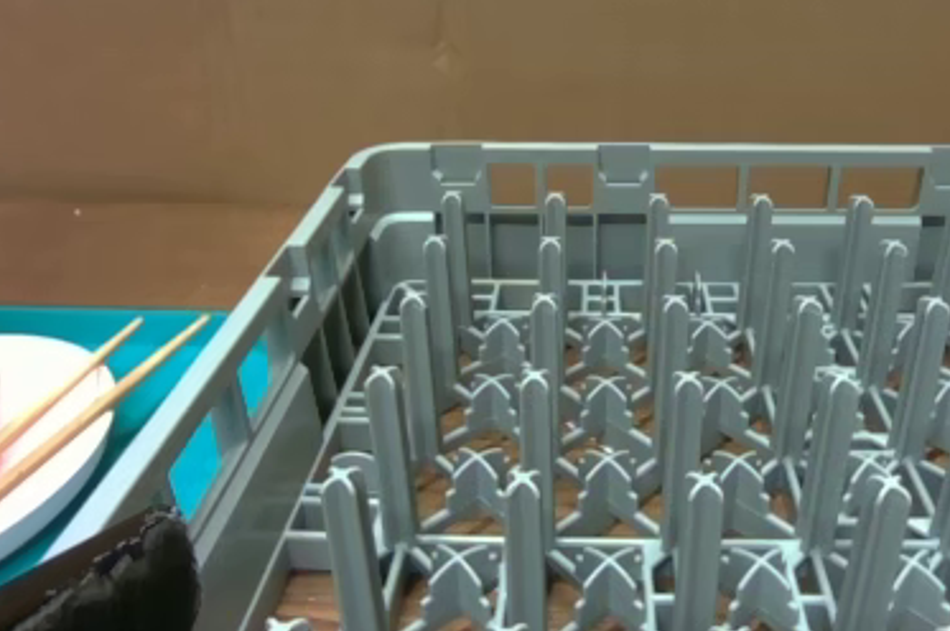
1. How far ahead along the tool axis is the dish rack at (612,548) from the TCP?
16.5 cm
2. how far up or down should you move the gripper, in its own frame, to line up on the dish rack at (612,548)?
16.0 cm down
